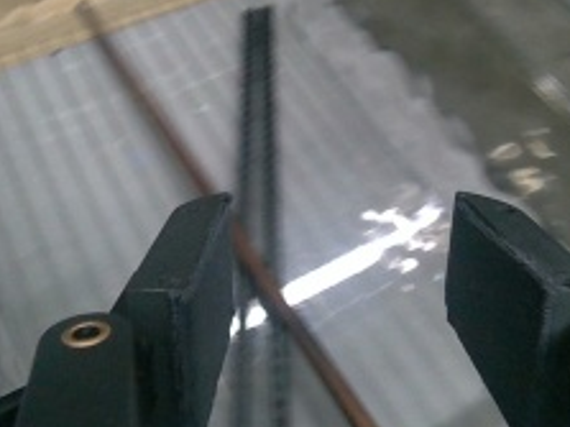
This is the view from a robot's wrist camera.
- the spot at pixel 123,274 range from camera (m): 0.187
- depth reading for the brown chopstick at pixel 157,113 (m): 0.220
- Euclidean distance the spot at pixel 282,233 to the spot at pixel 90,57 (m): 0.114
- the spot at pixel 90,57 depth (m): 0.232
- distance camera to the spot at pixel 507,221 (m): 0.088
